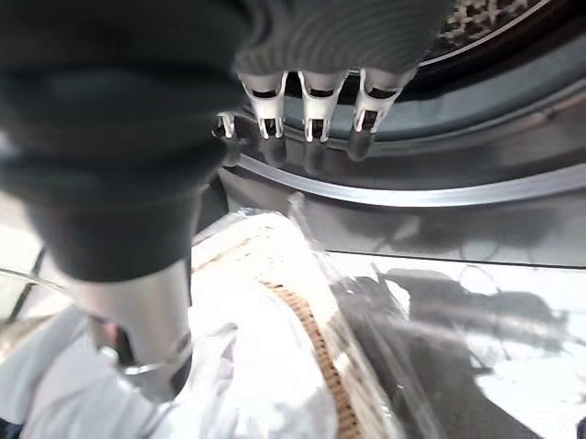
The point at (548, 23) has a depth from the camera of 20.1 cm.
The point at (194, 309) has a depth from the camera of 24.9 cm.
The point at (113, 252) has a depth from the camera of 5.6 cm.
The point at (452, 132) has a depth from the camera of 25.7 cm.
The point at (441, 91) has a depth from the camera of 25.6 cm.
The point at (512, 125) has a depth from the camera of 23.7 cm.
